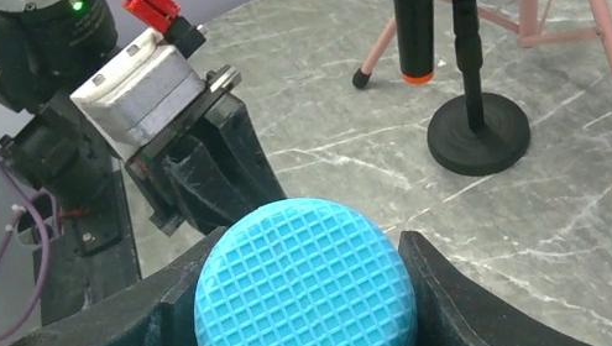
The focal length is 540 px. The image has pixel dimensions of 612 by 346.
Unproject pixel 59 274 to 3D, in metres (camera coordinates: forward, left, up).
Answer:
(0.649, 0.290, -0.121)

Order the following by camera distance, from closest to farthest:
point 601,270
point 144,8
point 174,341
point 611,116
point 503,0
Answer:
point 174,341 → point 144,8 → point 601,270 → point 611,116 → point 503,0

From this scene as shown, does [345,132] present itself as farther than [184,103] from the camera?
Yes

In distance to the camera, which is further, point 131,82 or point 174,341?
point 131,82

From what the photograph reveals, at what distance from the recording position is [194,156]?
0.901 feet

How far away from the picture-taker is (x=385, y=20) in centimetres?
75.3

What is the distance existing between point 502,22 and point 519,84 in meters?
0.074

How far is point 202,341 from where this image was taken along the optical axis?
3.91 inches

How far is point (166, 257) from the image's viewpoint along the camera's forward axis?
0.620 m

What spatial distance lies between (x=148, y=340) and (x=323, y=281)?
1.35 inches

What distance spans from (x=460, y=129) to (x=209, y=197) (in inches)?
14.46

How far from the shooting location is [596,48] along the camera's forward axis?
609 millimetres

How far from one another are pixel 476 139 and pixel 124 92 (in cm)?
42.1

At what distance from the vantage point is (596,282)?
457 mm

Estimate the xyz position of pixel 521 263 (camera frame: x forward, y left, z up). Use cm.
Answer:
(48.8, -20.1, -8.5)

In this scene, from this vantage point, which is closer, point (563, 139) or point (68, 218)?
point (563, 139)

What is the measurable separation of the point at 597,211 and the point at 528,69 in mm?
205

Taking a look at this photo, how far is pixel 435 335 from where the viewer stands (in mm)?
89

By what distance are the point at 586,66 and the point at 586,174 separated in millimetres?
155

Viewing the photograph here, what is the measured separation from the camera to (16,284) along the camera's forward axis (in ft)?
2.168

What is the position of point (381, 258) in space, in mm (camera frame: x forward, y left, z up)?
(105, -15, -17)

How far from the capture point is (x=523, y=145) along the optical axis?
0.551 metres

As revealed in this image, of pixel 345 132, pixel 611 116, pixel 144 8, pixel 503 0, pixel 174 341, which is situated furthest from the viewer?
pixel 503 0
